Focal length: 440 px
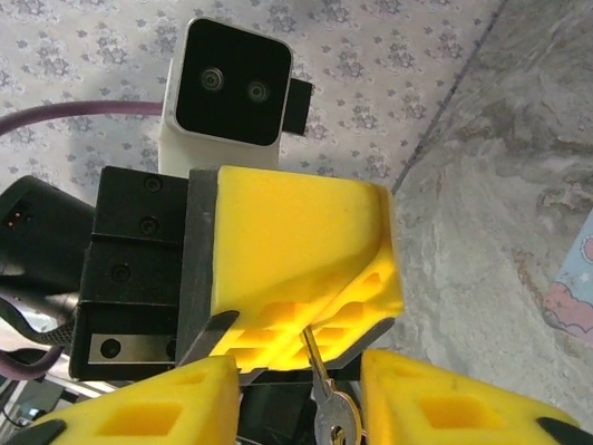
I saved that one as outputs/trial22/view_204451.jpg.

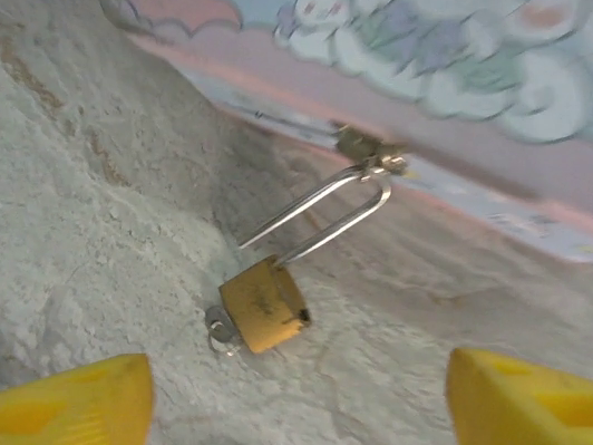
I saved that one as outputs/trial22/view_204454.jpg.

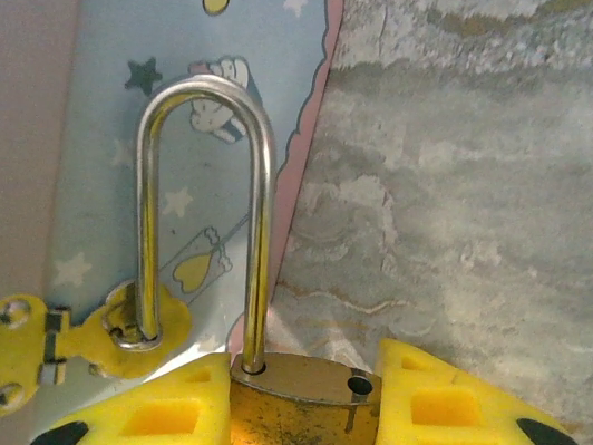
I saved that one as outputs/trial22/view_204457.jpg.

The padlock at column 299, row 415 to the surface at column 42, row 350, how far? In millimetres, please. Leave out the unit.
45
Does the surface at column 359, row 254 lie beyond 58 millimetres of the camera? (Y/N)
Y
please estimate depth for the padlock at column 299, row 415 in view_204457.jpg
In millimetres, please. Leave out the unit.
74
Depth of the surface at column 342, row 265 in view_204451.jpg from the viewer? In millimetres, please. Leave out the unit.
86
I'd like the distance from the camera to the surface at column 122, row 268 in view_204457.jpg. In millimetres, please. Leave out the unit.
81
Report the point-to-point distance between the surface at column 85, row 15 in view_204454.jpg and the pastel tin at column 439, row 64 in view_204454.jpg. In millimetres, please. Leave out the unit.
185
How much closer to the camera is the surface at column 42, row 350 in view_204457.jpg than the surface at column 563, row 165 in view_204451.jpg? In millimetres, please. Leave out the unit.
324
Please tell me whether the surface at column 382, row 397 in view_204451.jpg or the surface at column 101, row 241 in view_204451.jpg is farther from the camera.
surface at column 101, row 241 in view_204451.jpg
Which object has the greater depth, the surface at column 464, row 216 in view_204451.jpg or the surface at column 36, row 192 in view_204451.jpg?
surface at column 464, row 216 in view_204451.jpg
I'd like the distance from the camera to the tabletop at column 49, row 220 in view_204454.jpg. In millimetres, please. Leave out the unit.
199
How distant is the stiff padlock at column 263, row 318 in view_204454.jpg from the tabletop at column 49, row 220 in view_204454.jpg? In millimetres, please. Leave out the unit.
115
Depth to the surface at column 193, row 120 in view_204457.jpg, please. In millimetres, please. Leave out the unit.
81
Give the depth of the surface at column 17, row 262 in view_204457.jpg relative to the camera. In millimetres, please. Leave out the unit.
67
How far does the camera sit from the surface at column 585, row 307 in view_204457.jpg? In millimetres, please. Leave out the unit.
71
